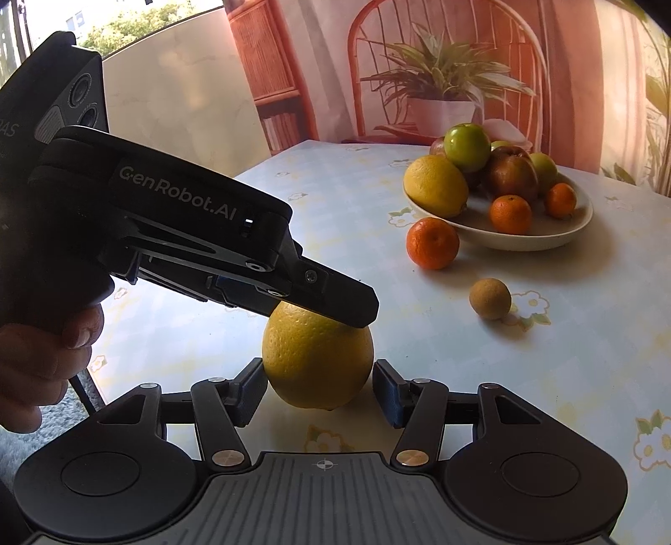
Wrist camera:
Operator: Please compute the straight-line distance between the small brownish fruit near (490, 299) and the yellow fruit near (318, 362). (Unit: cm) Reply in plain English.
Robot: 11.5 cm or so.
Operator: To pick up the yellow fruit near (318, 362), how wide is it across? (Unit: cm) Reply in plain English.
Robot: 4.4 cm
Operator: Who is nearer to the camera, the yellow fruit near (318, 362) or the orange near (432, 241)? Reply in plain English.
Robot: It's the yellow fruit.
